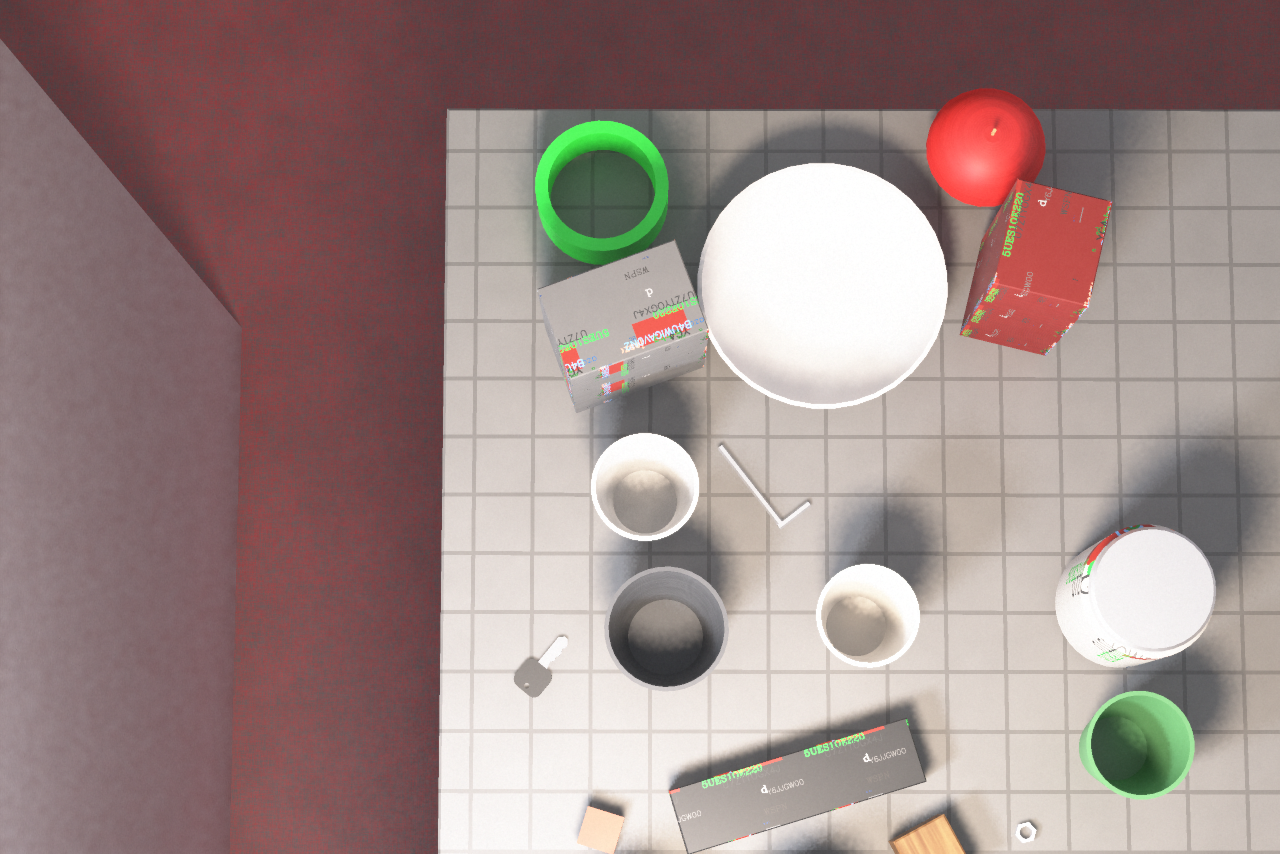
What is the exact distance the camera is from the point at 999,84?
113.73 inches

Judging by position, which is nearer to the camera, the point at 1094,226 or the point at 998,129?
the point at 1094,226

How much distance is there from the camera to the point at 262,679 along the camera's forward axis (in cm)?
279.8

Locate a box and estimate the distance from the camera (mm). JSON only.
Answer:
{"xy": [625, 326], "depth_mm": 1744}

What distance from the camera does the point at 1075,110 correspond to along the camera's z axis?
6.295 feet

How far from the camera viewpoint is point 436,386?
2842 millimetres

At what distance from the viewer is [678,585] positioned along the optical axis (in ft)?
5.963

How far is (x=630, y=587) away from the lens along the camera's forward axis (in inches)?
70.46

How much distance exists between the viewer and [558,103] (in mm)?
2887

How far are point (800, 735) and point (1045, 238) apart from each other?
39.5 cm

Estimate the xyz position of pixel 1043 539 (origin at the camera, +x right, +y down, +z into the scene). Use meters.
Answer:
(0.285, 0.079, 1.873)

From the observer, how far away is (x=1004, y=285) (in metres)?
1.709

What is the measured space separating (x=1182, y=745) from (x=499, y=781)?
46.8 centimetres

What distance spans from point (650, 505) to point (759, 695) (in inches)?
6.06

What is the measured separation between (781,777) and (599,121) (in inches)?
18.70

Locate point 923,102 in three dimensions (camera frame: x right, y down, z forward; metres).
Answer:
(0.309, -0.353, 2.886)

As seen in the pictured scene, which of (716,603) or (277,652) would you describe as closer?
(716,603)

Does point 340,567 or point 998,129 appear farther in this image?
point 340,567
